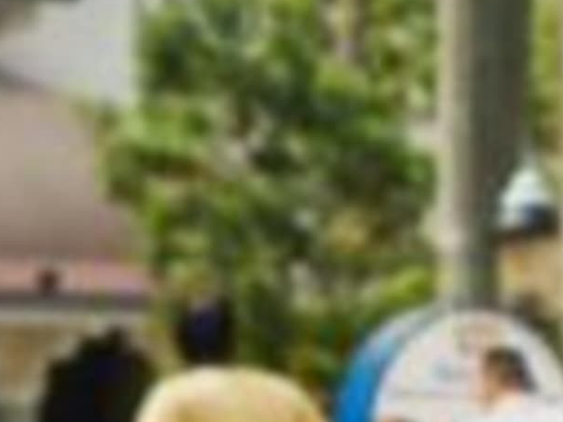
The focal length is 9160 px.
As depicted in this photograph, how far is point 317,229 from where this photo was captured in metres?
54.4

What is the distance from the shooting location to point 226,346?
23240 millimetres

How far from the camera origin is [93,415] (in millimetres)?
74533

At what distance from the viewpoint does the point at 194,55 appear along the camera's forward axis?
56.3 m

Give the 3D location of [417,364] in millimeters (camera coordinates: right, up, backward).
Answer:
(483, -546, -32626)

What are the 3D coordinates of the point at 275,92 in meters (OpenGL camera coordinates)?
(-0.04, 0.72, -55.09)

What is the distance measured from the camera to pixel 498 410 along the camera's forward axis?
25749 mm

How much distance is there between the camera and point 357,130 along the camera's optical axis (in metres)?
53.5

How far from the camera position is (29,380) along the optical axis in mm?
69847

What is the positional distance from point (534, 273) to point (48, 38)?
2861cm

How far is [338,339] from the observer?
5094cm

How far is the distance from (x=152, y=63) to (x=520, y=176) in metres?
17.0

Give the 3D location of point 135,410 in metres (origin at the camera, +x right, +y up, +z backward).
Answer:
(-1.17, -1.61, -73.78)

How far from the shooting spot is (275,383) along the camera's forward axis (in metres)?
22.1
